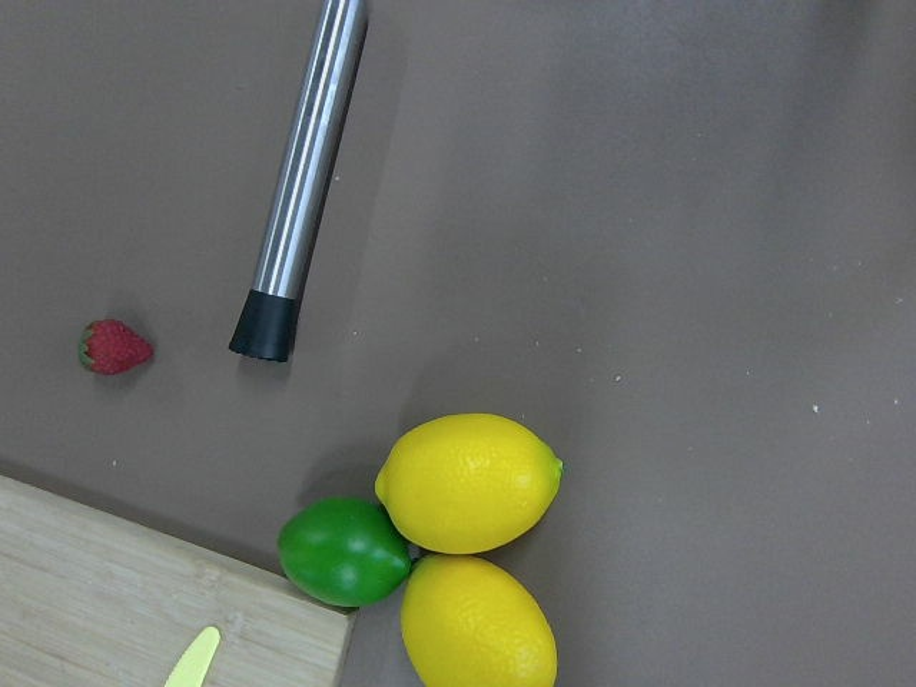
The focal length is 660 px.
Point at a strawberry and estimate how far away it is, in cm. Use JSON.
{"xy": [112, 349], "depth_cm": 37.0}
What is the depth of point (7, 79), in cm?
40.9
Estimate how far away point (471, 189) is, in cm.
36.0
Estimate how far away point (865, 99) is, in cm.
32.5
